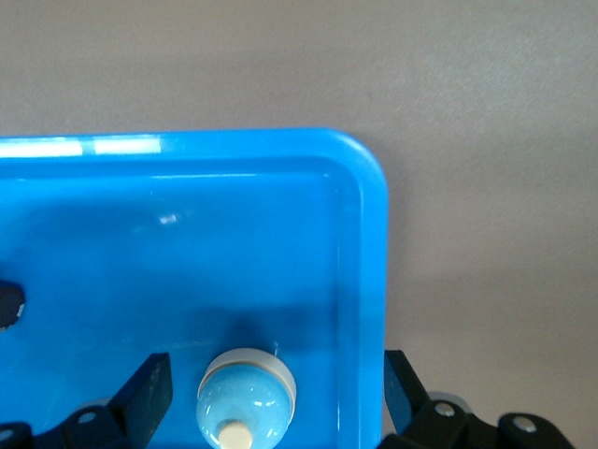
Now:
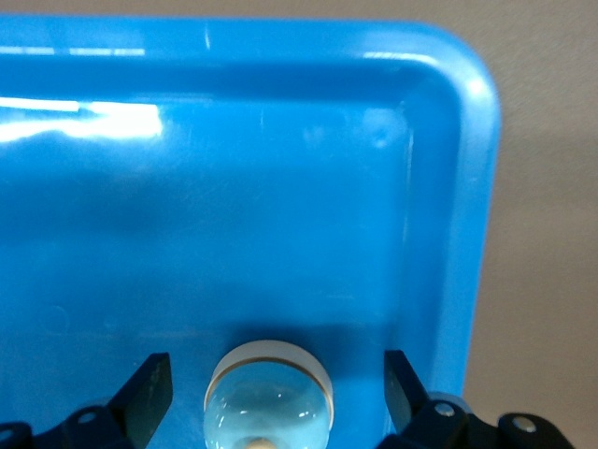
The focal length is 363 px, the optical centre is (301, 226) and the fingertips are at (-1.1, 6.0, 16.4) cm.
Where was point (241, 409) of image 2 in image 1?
[222, 400]
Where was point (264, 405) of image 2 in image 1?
[239, 396]
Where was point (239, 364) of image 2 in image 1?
[221, 367]
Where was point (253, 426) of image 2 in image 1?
[231, 411]
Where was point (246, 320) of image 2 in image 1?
[226, 333]
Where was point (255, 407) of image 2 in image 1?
[232, 398]
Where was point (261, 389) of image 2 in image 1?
[236, 385]
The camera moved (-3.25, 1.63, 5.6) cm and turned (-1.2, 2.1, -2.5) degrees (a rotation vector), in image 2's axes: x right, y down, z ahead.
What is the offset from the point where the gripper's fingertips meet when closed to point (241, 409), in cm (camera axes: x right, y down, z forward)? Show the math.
Match in image 1: (222, 400)
Lens distortion: small
Corrected for the turn = (222, 400) rotated by (1.2, -2.1, 2.5) degrees = (201, 388)
Disparity in x = 201 - 241 = -40 px
Pixels from centre = 201 - 301 = -100 px
Depth = (focal length · move right - pixels from centre · move ahead) / disparity = (363 · (-3.25) - (-100) · 5.6) / (-40) = (-1179.75 - (-560)) / (-40) = -619.75 / (-40) = 15.5 cm
Right of the camera = (x - centre x) · depth / focal length = (241 - 301) · 15.5 / 363 = -2.6 cm
Down from the camera = (y - centre y) · depth / focal length = (409 - 226) · 15.5 / 363 = 7.8 cm
Offset = (right, down, depth) - fingertips = (-2.6, 7.8, 15.5) - (-1.1, 6.0, 16.4) = (-1.5, 1.8, -0.9) cm
If I closed now, would that point be between the fingertips? maybe
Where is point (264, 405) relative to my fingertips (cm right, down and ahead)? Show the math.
Match in image 1: (239, 396)
Lens distortion: small
Corrected for the turn = (239, 396) rotated by (1.2, -2.1, 2.5) degrees = (219, 385)
Disparity in x = 219 - 264 = -45 px
Pixels from centre = 219 - 301 = -82 px
Depth = (focal length · move right - pixels from centre · move ahead) / disparity = (363 · (-3.25) - (-82) · 5.6) / (-45) = (-1179.75 - (-459.2)) / (-45) = -720.55 / (-45) = 16.0 cm
Right of the camera = (x - centre x) · depth / focal length = (264 - 301) · 16.0 / 363 = -1.6 cm
Down from the camera = (y - centre y) · depth / focal length = (405 - 226) · 16.0 / 363 = 7.9 cm
Offset = (right, down, depth) - fingertips = (-1.6, 7.9, 16.0) - (-1.1, 6.0, 16.4) = (-0.5, 1.9, -0.4) cm
If I closed now, would that point be between the fingertips? no
